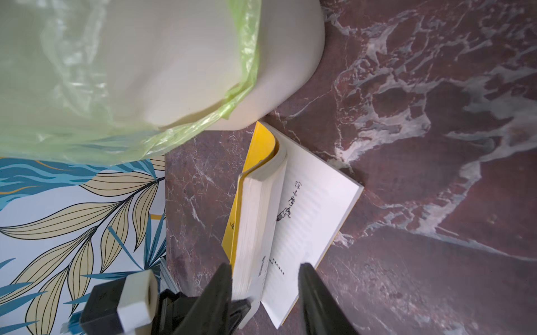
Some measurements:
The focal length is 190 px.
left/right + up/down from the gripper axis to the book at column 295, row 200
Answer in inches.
1.4 in to the right; 1.8 in down
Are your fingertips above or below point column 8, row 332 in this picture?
above
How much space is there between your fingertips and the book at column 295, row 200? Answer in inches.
approximately 5.1 in
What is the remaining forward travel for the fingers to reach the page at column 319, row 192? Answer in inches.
approximately 3.9 in
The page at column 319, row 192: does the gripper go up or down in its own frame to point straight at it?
down
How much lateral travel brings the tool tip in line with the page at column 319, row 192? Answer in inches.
2.2 in to the right
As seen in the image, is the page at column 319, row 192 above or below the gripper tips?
above
